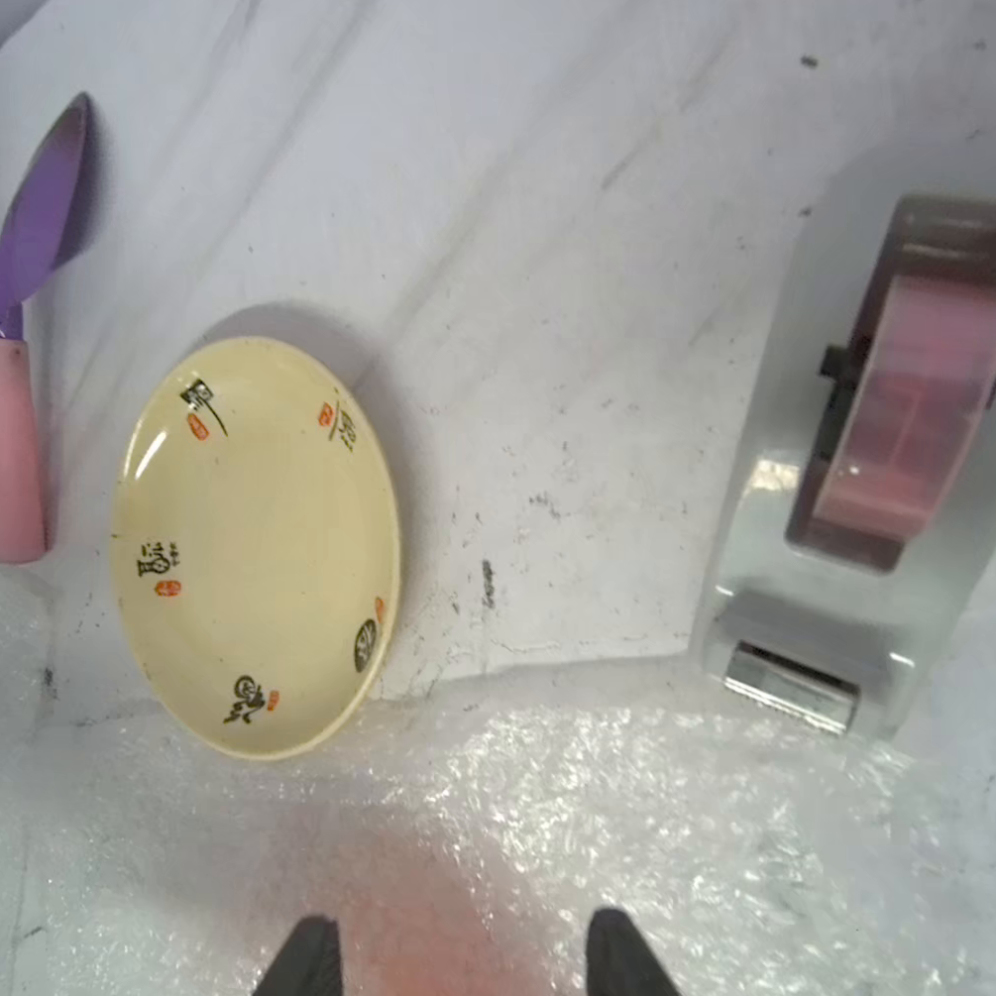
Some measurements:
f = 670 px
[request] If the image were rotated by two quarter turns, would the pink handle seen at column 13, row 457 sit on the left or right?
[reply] Right.
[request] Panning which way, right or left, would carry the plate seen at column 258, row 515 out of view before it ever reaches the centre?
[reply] Right.
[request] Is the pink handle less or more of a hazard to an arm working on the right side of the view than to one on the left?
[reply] Less.
